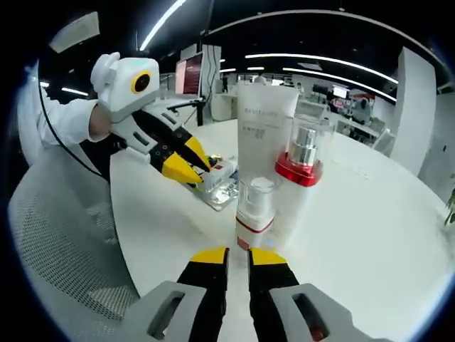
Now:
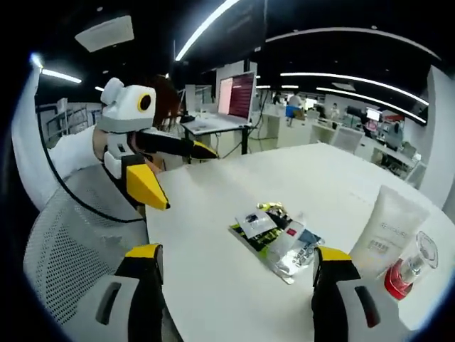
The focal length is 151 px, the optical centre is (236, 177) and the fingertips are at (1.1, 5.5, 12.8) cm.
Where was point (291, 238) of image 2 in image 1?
[217, 171]
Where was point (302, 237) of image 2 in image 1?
[233, 175]
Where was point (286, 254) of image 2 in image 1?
[216, 187]
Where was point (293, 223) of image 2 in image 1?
[223, 162]
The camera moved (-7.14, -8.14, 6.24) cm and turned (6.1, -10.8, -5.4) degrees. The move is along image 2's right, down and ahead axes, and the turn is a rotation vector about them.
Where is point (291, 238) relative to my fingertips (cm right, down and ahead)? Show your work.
Same point in image 1: (217, 171)
Lens distortion: too large to triangulate
Estimated depth ≈ 22.0 cm
Right of the camera ≈ 8.9 cm
Down from the camera ≈ 9.9 cm
Offset = (right, down, depth) − fingertips = (8.9, 9.9, 22.0) − (1.1, 5.5, 12.8) = (7.8, 4.4, 9.2) cm
Between the fingers? no
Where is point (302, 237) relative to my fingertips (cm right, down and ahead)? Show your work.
Same point in image 1: (233, 175)
Lens distortion: too large to triangulate
Estimated depth ≈ 25.3 cm
Right of the camera ≈ 12.6 cm
Down from the camera ≈ 11.5 cm
Offset = (right, down, depth) − fingertips = (12.6, 11.5, 25.3) − (1.1, 5.5, 12.8) = (11.5, 6.0, 12.5) cm
Between the fingers? no
